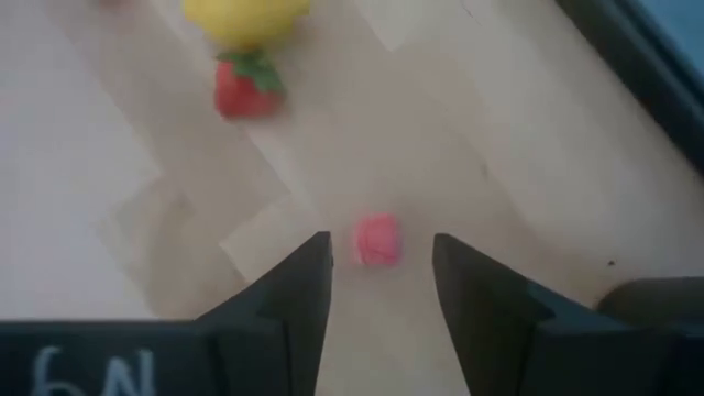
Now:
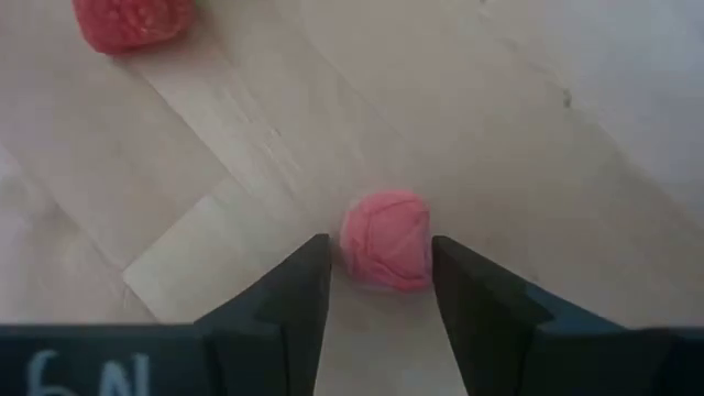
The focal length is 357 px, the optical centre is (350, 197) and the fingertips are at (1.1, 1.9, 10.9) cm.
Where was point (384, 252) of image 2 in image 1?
[376, 246]
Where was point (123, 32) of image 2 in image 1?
[238, 106]
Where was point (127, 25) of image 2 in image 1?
[241, 102]
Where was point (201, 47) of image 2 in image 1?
[281, 117]
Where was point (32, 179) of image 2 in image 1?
[172, 181]
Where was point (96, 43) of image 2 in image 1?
[221, 110]
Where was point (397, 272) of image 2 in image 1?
[383, 256]
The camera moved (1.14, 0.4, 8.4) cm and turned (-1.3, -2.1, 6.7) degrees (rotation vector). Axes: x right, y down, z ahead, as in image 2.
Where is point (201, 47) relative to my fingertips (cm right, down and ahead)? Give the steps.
Same point in image 1: (281, 117)
Lens distortion: small
Without the rotation = (281, 117) rotated by (1.3, 2.1, -6.7) degrees = (285, 117)
Shift in x = 285 - 201 = 84 px
Pixels from centre = 285 - 350 = -65 px
Depth = (focal length × move right - pixels from centre × move ahead) / shift = (357 × 1.14 - (-65) × 8.4) / 84 = (406.98 - (-546)) / 84 = 952.98 / 84 = 11.3 cm
Right of the camera = (x - centre x) × depth / focal length = (201 - 350) × 11.3 / 357 = -4.7 cm
Down from the camera = (y - centre y) × depth / focal length = (47 - 197) × 11.3 / 357 = -4.7 cm
From the fingertips = (right, down, depth) - fingertips = (-4.7, -4.7, 11.3) - (1.1, 1.9, 10.9) = (-5.8, -6.6, 0.4) cm
Is that point where the fingertips would close? no
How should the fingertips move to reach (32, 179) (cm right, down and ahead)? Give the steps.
Same point in image 1: (172, 181)
Lens distortion: small
Without the rotation = (172, 181) rotated by (1.3, 2.1, -6.7) degrees = (187, 193)
Shift in x = 187 - 32 = 155 px
Pixels from centre = 187 - 350 = -163 px
Depth = (focal length × move right - pixels from centre × move ahead) / shift = (357 × 1.14 - (-163) × 8.4) / 155 = (406.98 - (-1369.2)) / 155 = 1776.18 / 155 = 11.5 cm
Right of the camera ≈ -10.4 cm
Down from the camera ≈ -0.6 cm
From the fingertips = (right, down, depth) - fingertips = (-10.4, -0.6, 11.5) - (1.1, 1.9, 10.9) = (-11.5, -2.5, 0.6) cm
Is that point where the fingertips would close? no
